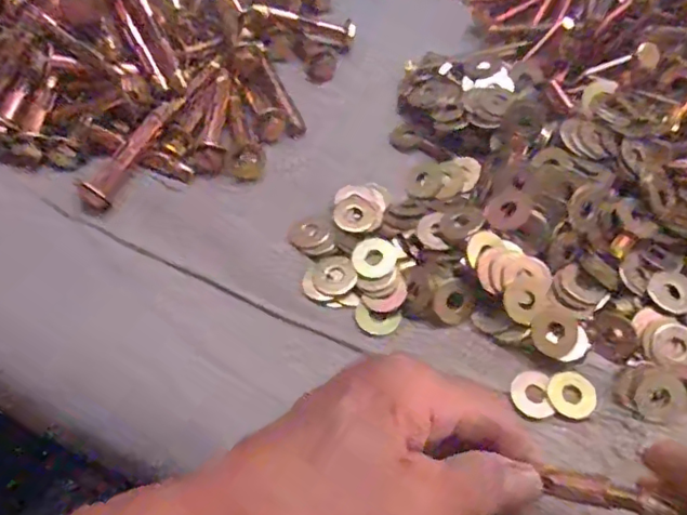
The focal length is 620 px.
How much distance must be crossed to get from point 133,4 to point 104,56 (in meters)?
0.035

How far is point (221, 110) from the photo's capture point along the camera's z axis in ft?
1.135

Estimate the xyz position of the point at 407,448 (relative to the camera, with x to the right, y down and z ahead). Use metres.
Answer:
(0.020, 0.061, 0.196)

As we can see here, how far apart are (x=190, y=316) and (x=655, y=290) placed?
22.9 centimetres

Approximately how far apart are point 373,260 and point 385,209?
3.3cm

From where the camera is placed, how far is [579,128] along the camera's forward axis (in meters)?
0.287

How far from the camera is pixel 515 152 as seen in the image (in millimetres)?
303

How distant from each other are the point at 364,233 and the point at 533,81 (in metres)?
0.125

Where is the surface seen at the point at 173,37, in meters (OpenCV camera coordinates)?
(-0.094, -0.123, 0.350)

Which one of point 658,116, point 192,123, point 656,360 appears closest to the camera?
point 656,360

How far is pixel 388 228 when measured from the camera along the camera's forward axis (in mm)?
306

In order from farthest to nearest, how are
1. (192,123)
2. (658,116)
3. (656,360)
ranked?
(192,123)
(658,116)
(656,360)

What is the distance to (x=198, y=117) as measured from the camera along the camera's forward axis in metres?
0.343

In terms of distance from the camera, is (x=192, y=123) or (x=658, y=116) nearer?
(x=658, y=116)

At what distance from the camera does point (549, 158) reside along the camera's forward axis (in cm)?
29.2

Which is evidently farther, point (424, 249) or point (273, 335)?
point (273, 335)

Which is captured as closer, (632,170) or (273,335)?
(632,170)

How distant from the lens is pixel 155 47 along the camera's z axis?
0.343m

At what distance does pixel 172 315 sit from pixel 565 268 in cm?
19.8

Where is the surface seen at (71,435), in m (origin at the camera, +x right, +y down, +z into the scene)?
(-0.135, 0.088, 0.314)

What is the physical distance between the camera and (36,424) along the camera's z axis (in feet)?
0.993

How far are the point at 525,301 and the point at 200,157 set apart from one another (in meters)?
0.181

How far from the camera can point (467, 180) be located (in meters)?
0.318
